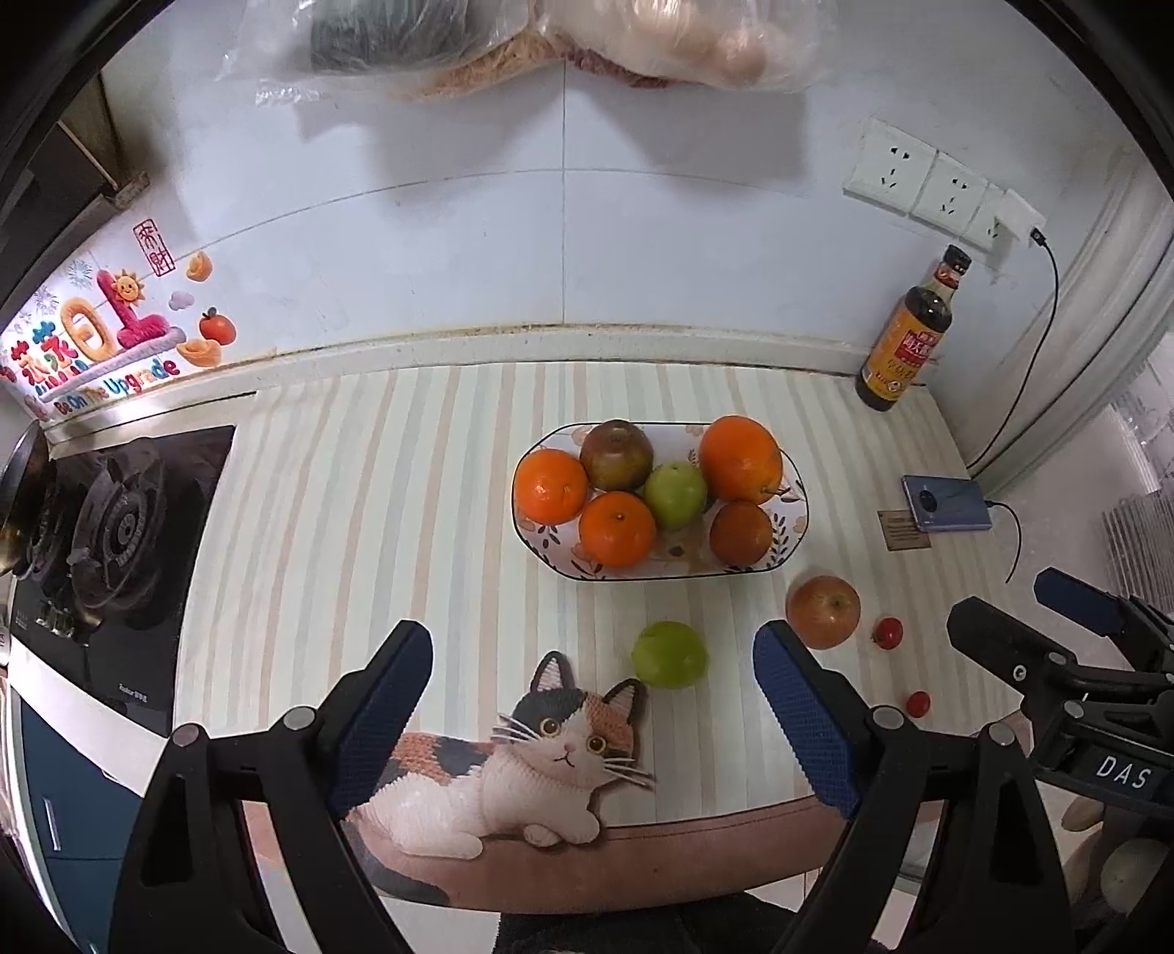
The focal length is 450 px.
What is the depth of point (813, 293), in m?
0.43
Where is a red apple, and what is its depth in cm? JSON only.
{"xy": [825, 607], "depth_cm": 32.1}
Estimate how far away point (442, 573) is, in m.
0.38
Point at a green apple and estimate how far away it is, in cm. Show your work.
Location: (674, 488)
Opposite edges: (662, 465), (690, 522)
Size in pixels = sqrt((690 - 662)^2 + (522 - 465)^2) = 64 px
True size ≈ 5.3 cm
Depth = focal length * true size / size in pixels = 450 * 5.3 / 64 = 37.3 cm
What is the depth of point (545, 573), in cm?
38.7
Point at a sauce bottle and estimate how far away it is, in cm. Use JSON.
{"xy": [923, 316], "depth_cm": 36.7}
